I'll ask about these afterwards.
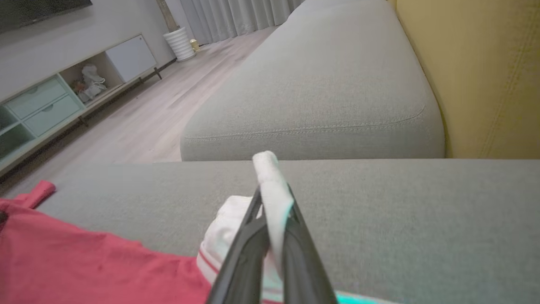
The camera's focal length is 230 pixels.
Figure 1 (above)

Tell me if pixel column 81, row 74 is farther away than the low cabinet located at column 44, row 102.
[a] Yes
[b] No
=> a
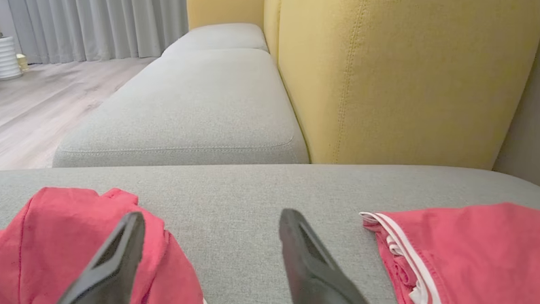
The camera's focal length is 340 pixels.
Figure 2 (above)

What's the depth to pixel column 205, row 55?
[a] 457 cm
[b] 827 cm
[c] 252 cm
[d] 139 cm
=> d
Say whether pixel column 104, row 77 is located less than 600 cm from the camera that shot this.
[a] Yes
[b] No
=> a
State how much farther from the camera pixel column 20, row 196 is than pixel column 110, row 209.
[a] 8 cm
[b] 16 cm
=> b
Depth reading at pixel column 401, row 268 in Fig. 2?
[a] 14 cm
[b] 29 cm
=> b
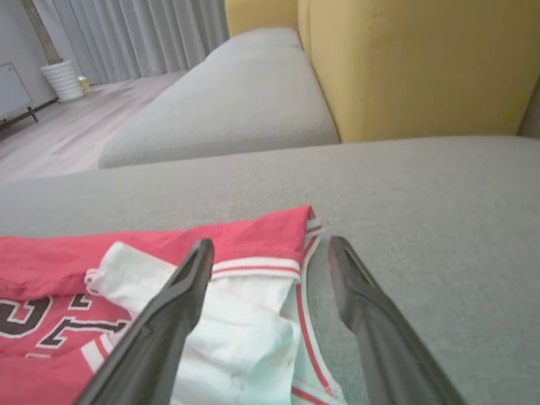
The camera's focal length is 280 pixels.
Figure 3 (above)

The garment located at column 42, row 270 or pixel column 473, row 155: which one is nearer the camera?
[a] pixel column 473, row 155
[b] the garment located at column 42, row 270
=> b
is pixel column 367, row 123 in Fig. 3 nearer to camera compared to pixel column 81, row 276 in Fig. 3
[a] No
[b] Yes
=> a
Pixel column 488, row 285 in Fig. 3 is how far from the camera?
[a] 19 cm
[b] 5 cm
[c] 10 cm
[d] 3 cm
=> a
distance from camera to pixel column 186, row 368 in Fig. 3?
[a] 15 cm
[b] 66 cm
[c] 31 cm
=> a
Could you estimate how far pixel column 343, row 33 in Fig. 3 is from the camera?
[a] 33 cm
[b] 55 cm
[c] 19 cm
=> b
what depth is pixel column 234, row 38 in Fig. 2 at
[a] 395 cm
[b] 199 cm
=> b
